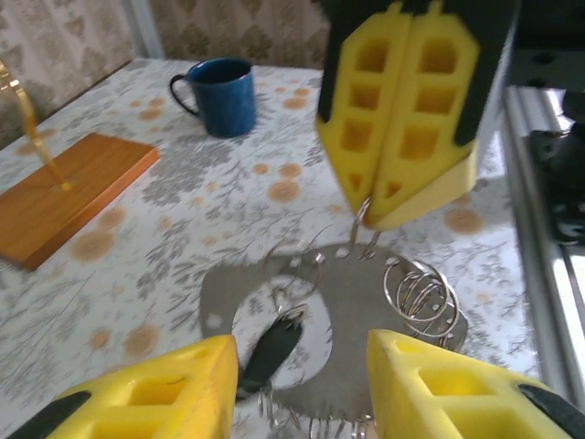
Query: left or right: which way does the blue mug go to reach the gold stand at 46,209?
[A] left
[B] right
Result: A
Query: For moving the gold stand at 46,209 to the blue mug, state the direction in the image: up or down.
[A] up
[B] down
Result: A
